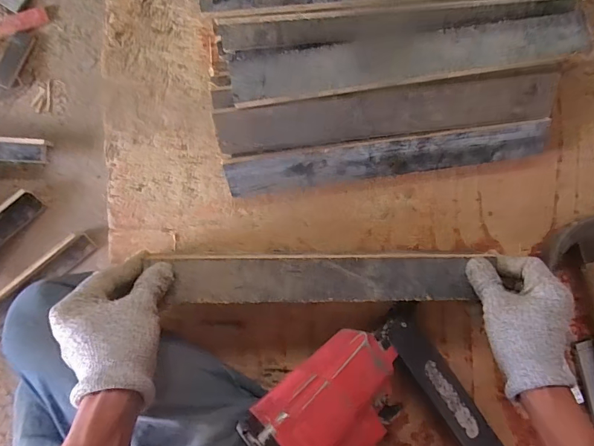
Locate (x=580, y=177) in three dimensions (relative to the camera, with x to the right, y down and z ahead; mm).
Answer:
(344, -55, 435)

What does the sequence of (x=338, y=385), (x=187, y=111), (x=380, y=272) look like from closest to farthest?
(x=338, y=385), (x=380, y=272), (x=187, y=111)

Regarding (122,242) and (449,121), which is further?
(122,242)

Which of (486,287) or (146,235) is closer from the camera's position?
(486,287)

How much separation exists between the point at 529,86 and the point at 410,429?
42.7cm

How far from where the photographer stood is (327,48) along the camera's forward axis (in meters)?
0.38

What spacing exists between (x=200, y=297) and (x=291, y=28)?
29.2 cm

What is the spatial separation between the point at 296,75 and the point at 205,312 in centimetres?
28.8

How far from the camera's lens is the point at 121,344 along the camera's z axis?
0.33 m

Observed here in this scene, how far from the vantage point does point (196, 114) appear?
1.522 ft

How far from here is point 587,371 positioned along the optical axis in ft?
1.48

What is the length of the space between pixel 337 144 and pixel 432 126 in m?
0.11

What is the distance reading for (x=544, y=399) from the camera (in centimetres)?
30.2

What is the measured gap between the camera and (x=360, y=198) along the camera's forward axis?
0.46 metres

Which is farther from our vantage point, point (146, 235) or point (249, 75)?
point (146, 235)

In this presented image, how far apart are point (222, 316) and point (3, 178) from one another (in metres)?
0.99

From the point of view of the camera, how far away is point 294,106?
39.0 centimetres

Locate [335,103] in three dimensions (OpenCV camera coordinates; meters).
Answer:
(0.040, -0.124, 0.390)

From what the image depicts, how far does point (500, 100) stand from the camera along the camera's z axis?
0.39 meters

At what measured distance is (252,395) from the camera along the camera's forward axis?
42.6 cm

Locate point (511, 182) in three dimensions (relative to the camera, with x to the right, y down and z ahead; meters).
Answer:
(0.261, -0.050, 0.443)

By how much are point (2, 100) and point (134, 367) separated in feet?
3.67

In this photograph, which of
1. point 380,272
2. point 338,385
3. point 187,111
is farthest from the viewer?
point 187,111
